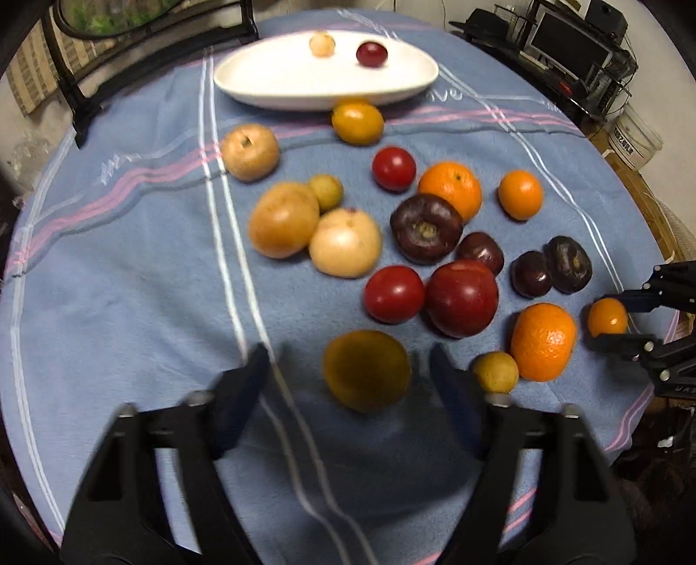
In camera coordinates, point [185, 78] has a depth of 27.1 centimetres.
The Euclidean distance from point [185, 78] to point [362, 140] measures 34.2 centimetres.
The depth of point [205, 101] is 23.1 centimetres.
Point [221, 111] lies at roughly 22.1 centimetres from the camera.
